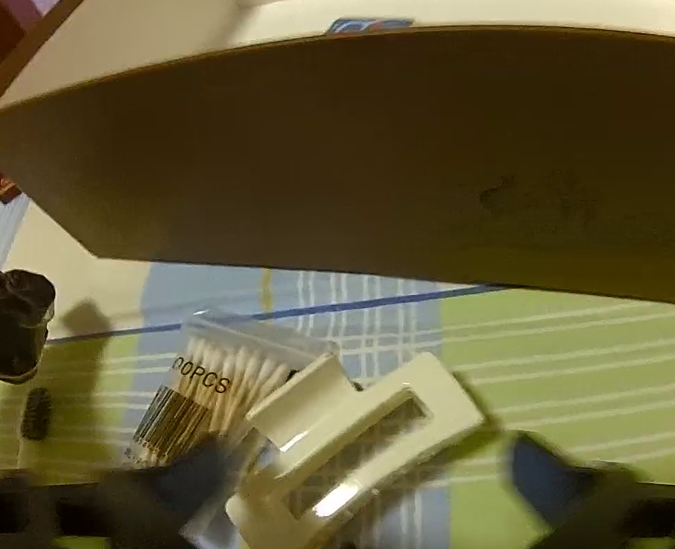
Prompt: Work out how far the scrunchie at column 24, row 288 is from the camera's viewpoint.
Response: 9 inches

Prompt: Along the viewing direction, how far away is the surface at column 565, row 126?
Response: 5 inches

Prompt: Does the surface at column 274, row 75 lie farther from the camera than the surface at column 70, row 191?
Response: nope

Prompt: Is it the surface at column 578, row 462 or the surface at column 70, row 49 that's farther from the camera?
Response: the surface at column 70, row 49

